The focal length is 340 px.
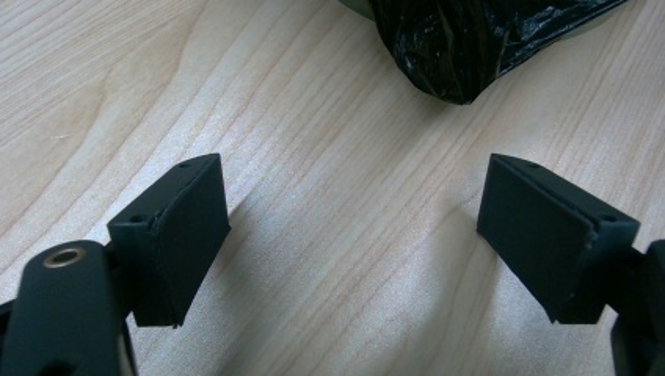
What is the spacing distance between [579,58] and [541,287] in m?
0.108

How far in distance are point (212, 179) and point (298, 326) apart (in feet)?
0.149

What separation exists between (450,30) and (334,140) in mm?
49

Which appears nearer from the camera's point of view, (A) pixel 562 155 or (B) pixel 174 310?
(B) pixel 174 310

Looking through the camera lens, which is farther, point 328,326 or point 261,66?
point 261,66

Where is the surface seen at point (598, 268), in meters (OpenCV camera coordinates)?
(0.049, 0.015, 0.062)

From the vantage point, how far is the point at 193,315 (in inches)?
3.66

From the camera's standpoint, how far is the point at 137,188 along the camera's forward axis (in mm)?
108

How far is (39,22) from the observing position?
138mm

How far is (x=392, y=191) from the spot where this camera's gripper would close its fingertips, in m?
0.016

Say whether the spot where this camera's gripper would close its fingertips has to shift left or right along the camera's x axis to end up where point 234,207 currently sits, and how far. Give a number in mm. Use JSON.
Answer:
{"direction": "left", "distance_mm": 35}

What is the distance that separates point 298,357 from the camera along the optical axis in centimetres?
8.9

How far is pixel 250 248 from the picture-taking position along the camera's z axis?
0.101 m

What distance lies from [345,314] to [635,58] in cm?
14.9

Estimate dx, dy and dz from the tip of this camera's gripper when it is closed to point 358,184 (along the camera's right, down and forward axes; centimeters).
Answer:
(0.4, 0.3, 0.2)

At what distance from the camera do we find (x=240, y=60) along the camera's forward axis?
5.14 inches

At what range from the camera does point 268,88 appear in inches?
4.92

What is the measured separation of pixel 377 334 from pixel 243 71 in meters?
0.102

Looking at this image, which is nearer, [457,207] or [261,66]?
[457,207]

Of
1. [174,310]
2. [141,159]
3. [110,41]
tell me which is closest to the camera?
[174,310]

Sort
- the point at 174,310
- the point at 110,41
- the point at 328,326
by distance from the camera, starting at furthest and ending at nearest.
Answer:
the point at 110,41
the point at 328,326
the point at 174,310

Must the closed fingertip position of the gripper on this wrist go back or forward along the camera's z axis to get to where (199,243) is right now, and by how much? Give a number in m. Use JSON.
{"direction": "back", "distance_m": 0.028}

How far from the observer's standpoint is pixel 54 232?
0.335ft

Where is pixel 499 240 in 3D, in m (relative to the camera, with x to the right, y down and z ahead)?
(0.044, 0.014, 0.089)

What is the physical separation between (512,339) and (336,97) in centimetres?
9.3

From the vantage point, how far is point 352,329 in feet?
0.301

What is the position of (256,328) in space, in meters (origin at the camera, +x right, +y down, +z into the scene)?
(-0.021, 0.038, 0.092)
